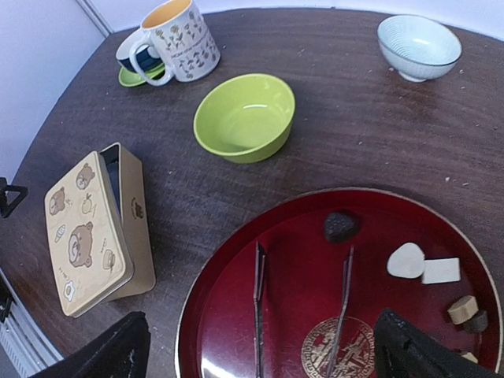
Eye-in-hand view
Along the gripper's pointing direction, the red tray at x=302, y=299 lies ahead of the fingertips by 105 mm.
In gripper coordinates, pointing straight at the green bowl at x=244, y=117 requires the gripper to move up.
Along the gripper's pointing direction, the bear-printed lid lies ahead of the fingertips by 130 mm.
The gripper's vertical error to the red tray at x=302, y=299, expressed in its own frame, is 99 mm down.
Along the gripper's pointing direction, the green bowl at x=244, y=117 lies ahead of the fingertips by 269 mm.
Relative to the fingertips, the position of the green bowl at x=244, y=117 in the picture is higher.
